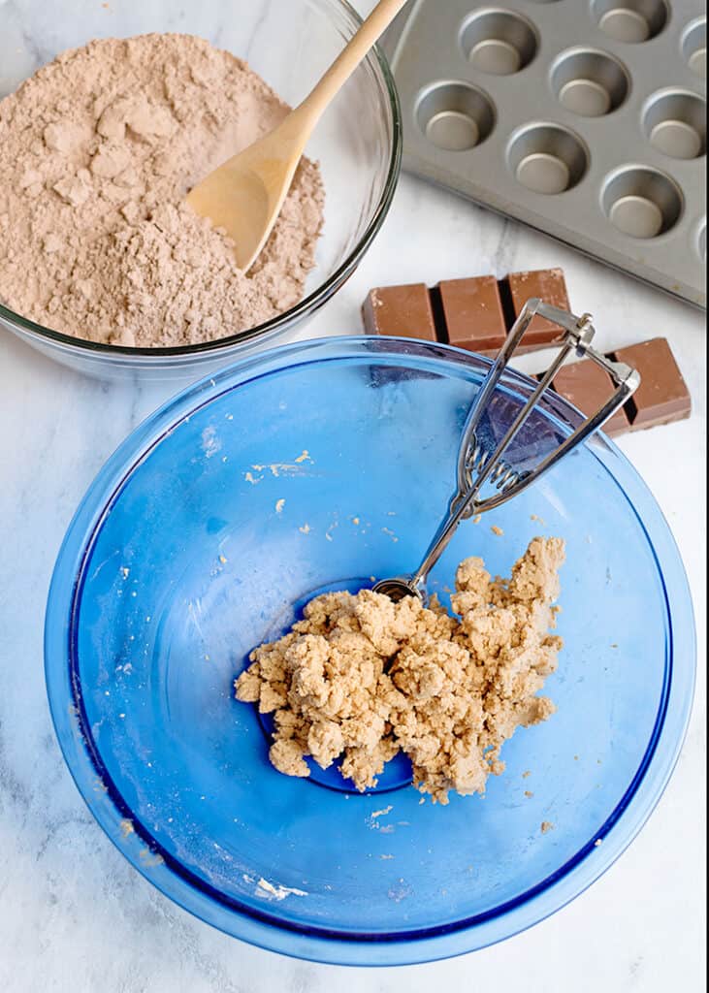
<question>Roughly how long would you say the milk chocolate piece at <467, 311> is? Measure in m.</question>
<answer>0.09 m</answer>
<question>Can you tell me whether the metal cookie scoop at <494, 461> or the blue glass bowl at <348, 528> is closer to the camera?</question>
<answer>the metal cookie scoop</answer>
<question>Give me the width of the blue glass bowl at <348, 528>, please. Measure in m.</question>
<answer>0.26 m</answer>
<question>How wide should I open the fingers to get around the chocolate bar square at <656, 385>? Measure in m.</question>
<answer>0.03 m</answer>
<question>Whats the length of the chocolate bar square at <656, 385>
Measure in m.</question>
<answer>0.04 m</answer>
